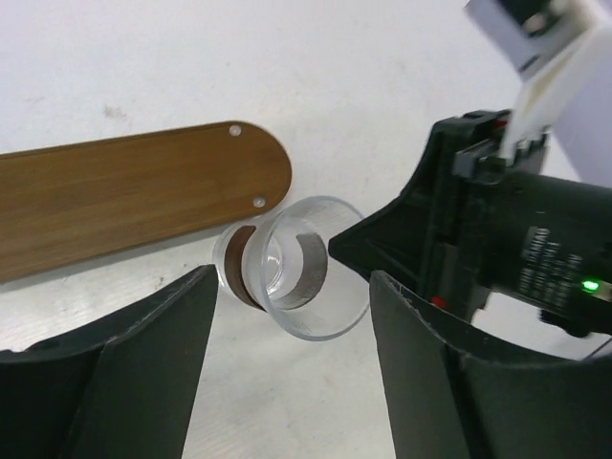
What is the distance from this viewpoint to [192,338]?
12.0 centimetres

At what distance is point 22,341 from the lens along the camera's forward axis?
0.281m

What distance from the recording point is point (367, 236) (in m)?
0.217

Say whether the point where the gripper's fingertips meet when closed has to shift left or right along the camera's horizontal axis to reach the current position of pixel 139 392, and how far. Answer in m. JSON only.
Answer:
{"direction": "left", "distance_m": 0.032}

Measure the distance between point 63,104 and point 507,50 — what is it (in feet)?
1.220

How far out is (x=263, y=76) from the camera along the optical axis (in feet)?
1.443

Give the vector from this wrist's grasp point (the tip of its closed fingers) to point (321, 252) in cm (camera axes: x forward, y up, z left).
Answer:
(11.7, 0.4, -1.8)

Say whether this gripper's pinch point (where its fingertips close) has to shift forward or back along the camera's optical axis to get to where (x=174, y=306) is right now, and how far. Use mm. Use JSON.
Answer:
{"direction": "back", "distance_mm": 46}

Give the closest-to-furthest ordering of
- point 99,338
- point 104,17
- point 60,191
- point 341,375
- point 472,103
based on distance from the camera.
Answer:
point 99,338 → point 60,191 → point 341,375 → point 104,17 → point 472,103

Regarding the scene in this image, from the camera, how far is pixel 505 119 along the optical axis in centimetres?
16.7

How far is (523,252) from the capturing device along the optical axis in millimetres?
150

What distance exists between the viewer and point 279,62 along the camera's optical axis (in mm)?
455

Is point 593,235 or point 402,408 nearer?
point 402,408

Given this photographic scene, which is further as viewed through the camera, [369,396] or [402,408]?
[369,396]

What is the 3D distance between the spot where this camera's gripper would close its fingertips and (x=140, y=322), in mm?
70

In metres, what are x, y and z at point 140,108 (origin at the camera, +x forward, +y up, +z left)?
(0.374, 0.125, 0.164)

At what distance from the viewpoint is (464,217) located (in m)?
0.155

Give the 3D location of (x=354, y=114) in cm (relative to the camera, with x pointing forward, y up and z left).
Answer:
(46.8, 14.9, -6.3)

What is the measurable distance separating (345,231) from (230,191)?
0.518 ft

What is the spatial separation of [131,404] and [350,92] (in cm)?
46.4

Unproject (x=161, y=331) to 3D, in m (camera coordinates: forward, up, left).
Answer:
(0.095, -0.025, 0.036)

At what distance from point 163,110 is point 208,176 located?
9.8cm

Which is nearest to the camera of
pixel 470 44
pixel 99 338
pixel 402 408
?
pixel 99 338

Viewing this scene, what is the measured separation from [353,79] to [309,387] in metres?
0.375

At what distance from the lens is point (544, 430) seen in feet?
0.148

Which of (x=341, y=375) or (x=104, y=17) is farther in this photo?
(x=104, y=17)

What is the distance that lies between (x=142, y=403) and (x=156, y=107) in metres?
0.358
